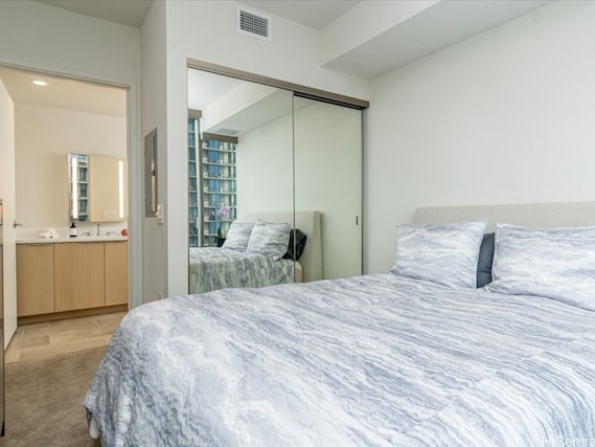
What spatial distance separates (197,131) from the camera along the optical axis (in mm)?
2571

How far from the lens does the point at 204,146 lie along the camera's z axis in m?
2.63

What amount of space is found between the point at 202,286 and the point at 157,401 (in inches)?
66.0

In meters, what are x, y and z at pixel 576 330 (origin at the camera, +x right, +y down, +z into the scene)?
(0.94, 0.36, 1.26)

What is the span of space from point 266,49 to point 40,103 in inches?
128

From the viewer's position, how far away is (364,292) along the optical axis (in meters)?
1.88

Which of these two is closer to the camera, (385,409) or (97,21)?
(385,409)

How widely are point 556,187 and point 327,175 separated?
167cm

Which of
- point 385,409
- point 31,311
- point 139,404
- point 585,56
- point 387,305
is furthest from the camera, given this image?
point 31,311

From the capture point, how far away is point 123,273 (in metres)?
4.46

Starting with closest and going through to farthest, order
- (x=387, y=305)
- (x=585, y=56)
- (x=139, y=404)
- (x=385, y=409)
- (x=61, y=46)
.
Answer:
(x=385, y=409)
(x=139, y=404)
(x=387, y=305)
(x=585, y=56)
(x=61, y=46)

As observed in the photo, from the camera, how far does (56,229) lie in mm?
4597

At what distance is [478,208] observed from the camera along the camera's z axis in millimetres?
2522

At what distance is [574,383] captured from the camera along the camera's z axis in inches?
35.0

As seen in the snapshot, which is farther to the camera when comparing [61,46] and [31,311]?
[31,311]

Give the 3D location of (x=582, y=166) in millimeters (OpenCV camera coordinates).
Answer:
(1602, -317, 2094)

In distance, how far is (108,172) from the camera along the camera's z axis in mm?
4835

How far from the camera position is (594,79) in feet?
6.72

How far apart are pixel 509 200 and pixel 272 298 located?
174 cm

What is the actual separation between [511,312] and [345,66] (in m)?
2.40

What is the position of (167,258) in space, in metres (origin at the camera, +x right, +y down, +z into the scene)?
(-0.86, 0.23, 2.42)

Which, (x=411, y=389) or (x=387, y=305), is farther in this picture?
(x=387, y=305)

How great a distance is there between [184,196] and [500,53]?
231 cm
